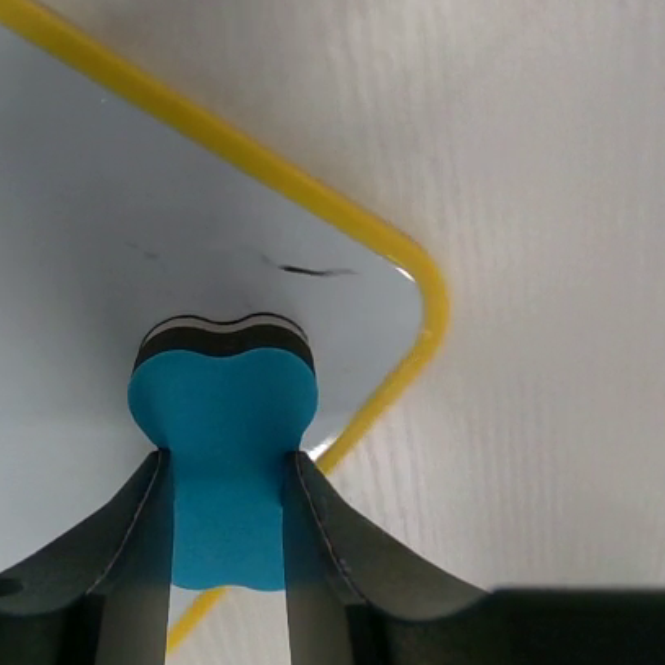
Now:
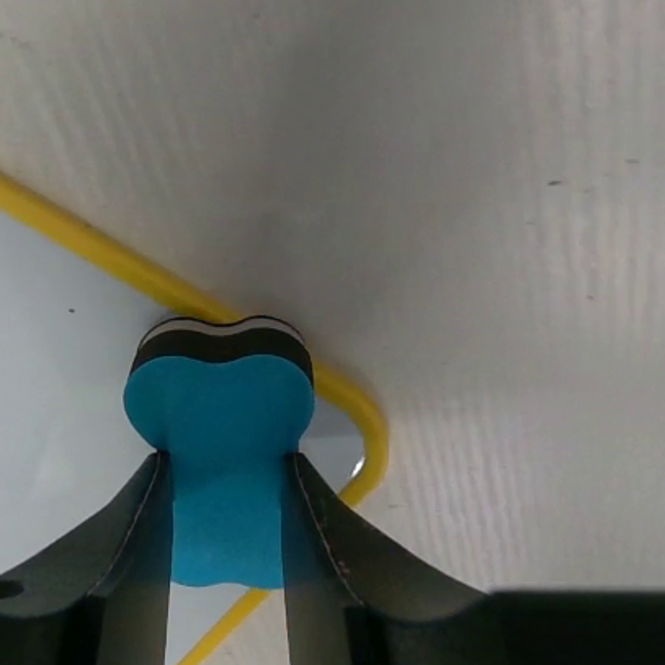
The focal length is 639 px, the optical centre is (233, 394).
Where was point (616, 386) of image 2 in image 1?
out of view
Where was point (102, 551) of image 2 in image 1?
on the gripper
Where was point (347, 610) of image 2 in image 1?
on the gripper
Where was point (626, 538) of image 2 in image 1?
out of view
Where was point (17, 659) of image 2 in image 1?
on the gripper
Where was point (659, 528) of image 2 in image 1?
out of view
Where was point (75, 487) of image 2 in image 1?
[79, 402]
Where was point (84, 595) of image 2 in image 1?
on the gripper
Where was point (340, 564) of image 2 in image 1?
on the gripper
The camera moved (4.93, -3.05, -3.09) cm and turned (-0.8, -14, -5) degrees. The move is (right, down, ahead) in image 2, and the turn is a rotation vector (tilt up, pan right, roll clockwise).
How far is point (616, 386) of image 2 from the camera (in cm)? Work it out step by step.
Same point in image 1: out of view, so can't triangulate
Depth by eye: about 13.3 cm
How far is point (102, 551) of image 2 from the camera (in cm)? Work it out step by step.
Same point in image 1: it moves with the camera, so can't triangulate
Depth by eye: about 8.7 cm
